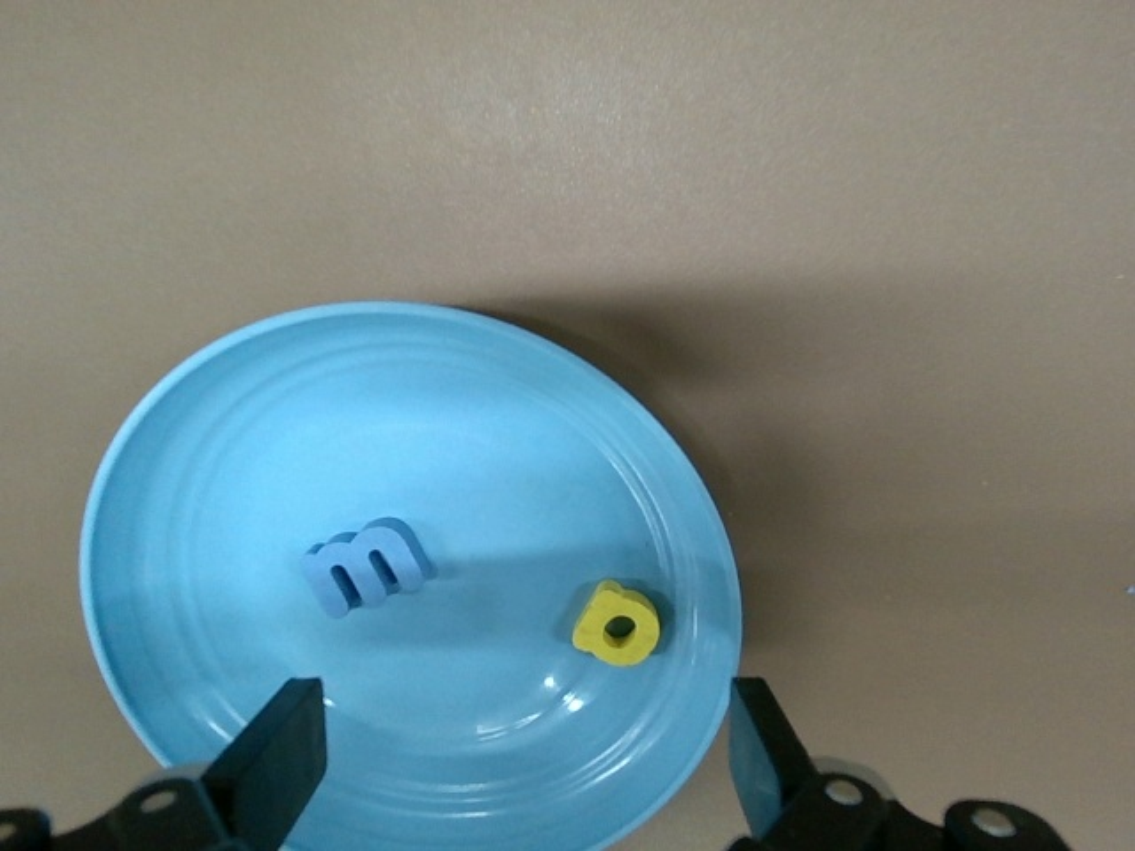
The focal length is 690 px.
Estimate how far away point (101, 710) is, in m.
0.249
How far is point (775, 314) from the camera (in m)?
0.198
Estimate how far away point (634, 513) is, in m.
0.206
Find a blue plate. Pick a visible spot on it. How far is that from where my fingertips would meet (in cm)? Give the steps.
Where the fingertips would meet: at (529, 692), depth ≈ 16.4 cm
Blue plate: at (479, 734), depth ≈ 23.5 cm
Forward = object depth - fingertip depth = 23.5 - 16.4 = 7.1 cm
Right of the fingertips ≈ -2.2 cm
Down from the fingertips ≈ 4.1 cm
Total distance = √(forward² + right² + down²) = √(7.1² + (-2.2)² + 4.1²) = 8.5 cm
